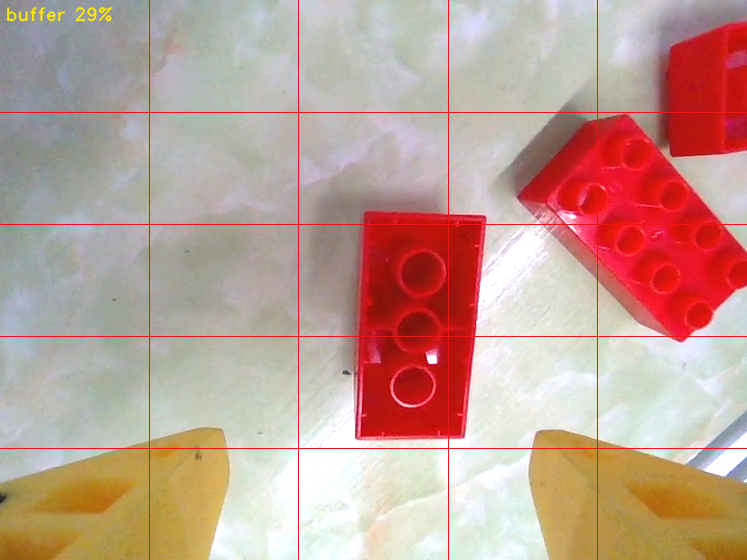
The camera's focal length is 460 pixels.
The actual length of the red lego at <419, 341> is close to 6.3 cm.
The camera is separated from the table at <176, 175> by 13.1 cm.
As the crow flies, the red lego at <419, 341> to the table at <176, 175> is 8.4 cm.
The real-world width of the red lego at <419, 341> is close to 3.3 cm.
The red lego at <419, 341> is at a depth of 12.7 cm.
